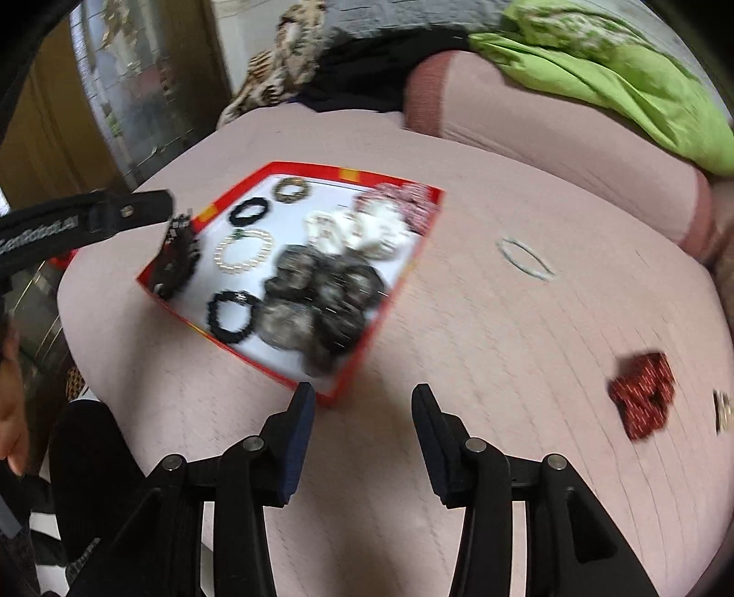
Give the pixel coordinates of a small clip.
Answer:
(723, 409)

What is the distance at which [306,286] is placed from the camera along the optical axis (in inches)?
7.75

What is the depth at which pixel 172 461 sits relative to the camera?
6.2 cm

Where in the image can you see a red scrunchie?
(642, 395)

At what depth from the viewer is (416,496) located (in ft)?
0.50

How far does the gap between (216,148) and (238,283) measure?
516 millimetres

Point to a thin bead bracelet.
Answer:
(525, 258)

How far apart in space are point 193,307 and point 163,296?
0.04 metres

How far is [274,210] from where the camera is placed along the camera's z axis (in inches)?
12.62

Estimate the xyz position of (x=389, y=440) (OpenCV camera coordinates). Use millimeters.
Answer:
(18, 82, 175)

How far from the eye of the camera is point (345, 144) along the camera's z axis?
44.7 cm

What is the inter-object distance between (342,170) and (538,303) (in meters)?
0.28

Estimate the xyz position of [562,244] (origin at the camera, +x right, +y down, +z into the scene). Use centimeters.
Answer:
(25.1, -9.1, 27.9)

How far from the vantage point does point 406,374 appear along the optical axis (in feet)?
0.67

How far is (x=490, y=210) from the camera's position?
0.32 meters

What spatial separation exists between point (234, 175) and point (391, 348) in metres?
0.41

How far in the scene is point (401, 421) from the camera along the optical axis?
183 millimetres

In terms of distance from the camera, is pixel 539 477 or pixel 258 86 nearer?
pixel 539 477

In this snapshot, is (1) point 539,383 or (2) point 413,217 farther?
(2) point 413,217

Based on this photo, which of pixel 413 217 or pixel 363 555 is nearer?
pixel 363 555
